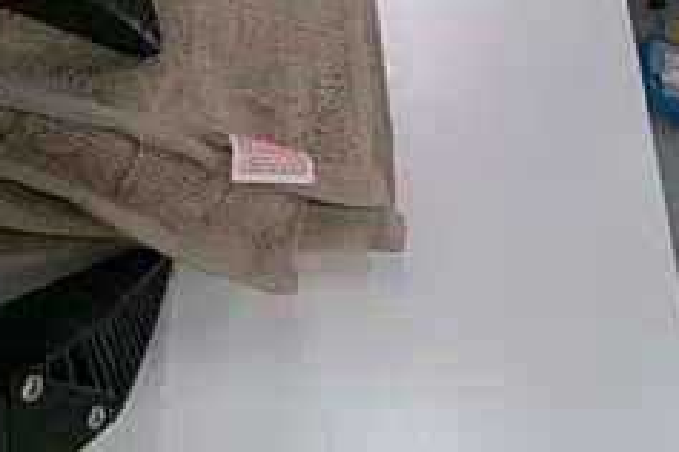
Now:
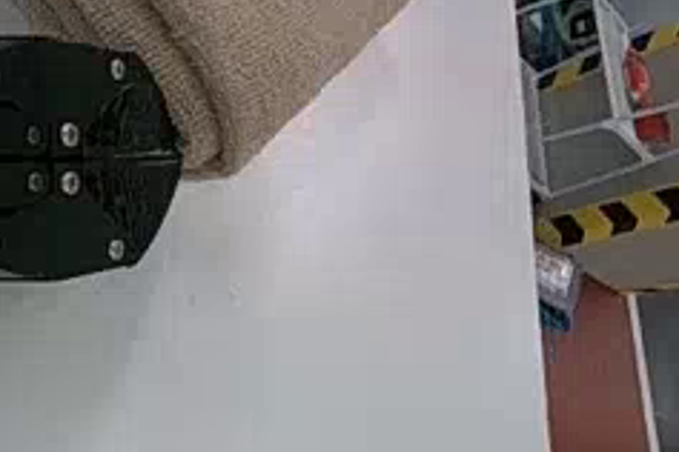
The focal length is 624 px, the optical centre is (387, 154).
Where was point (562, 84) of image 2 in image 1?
out of view
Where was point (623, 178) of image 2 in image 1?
out of view
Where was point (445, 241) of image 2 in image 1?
out of view
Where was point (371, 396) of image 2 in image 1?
[449, 2]
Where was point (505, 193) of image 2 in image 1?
out of view
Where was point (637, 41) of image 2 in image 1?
out of view
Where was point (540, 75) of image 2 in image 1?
out of view
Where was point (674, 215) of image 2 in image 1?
out of view
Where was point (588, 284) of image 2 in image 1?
out of view
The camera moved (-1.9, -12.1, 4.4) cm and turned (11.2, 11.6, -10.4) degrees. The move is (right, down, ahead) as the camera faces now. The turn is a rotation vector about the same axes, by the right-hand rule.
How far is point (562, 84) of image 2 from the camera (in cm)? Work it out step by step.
Same point in image 1: out of view, so can't triangulate
Estimated depth ≈ 245.9 cm
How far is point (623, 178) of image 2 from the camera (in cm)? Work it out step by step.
Same point in image 1: out of view, so can't triangulate
Estimated depth ≈ 210.7 cm
